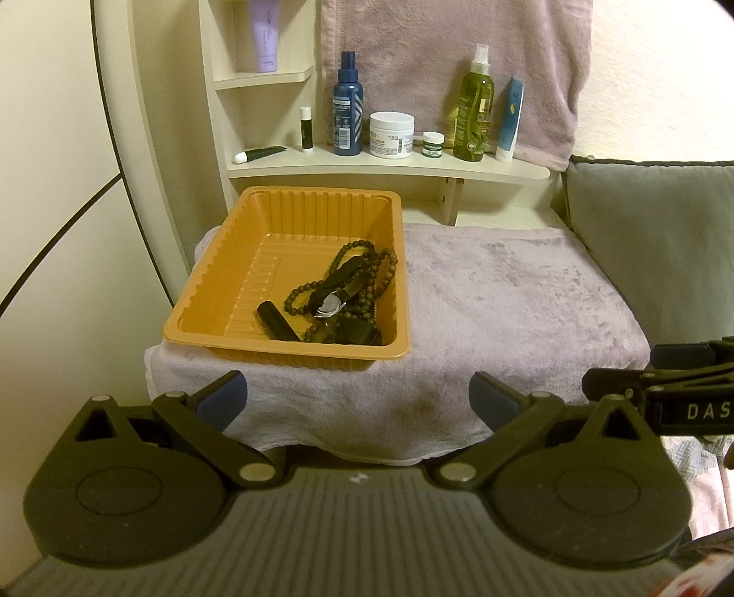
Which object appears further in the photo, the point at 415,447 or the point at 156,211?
the point at 156,211

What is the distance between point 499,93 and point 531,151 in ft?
0.37

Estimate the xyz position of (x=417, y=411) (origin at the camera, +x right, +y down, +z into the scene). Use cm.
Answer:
(6.3, 12.3, 33.9)

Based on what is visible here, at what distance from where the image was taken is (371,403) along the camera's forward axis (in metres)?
0.33

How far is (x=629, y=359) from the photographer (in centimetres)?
33.5

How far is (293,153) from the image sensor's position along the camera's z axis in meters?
0.48

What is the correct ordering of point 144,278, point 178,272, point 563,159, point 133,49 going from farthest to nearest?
point 178,272
point 144,278
point 563,159
point 133,49

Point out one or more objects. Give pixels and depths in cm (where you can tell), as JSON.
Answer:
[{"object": "orange tray", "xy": [215, 279], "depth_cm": 34.3}, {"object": "bead necklace", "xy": [371, 279]}]

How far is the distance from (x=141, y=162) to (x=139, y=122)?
0.237ft

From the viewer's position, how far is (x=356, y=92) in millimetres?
409

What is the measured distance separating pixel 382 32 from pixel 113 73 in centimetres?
42.0

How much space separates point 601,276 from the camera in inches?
17.00

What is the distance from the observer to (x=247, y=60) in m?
0.41

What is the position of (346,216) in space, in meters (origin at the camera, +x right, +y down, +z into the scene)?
(-0.015, -0.105, 0.463)

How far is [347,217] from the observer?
464mm

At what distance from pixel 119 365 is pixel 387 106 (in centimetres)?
60.4

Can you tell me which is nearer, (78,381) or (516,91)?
(78,381)

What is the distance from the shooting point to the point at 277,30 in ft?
1.15
